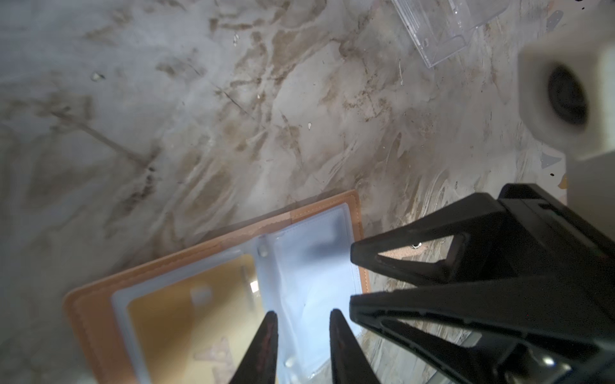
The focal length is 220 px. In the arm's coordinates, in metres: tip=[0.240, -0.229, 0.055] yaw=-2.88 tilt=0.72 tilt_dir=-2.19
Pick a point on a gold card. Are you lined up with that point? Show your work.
Gold card: pixel (197, 320)
Going straight down, the gripper lands at: (266, 288)
Offset right in the picture ≈ -0.037 m
Offset up in the picture ≈ -0.007 m
Picture right, in the arm's axes = (cos(yaw), sin(yaw)) = (cos(-2.88), sin(-2.88)) = (-0.966, -0.259)
Picture up, in the arm's axes = (-sin(yaw), cos(yaw)) = (0.259, -0.966)
Move = offset right × picture right + offset up × picture up = -0.037 × (-0.966, -0.259) + (-0.007) × (0.259, -0.966) = (0.034, 0.016) m
Target = tip + move = (0.240, -0.229) + (0.034, 0.016) = (0.274, -0.213) m
Distance to move = √(0.034² + 0.016²) = 0.038 m
Lined up (within 0.02 m)? 0.038 ≥ 0.02, so no
